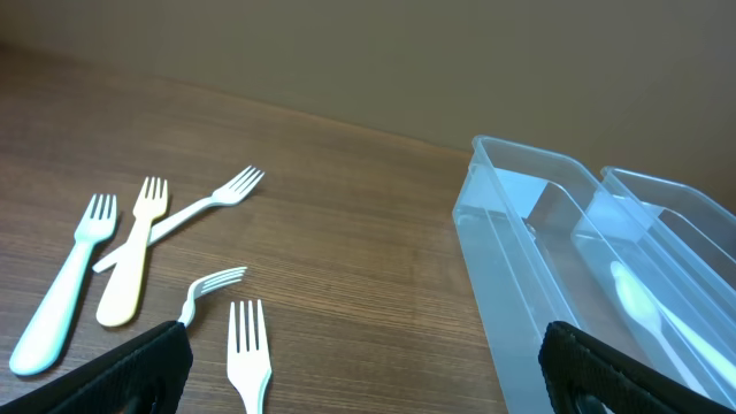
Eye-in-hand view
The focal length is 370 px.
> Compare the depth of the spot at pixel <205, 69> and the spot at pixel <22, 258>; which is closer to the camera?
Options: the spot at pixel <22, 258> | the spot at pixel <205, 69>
the spot at pixel <22, 258>
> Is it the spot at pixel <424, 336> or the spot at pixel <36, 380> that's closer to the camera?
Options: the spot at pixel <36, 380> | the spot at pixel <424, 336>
the spot at pixel <36, 380>
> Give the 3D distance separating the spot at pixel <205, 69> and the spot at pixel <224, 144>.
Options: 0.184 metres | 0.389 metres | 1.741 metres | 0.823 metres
0.184 metres
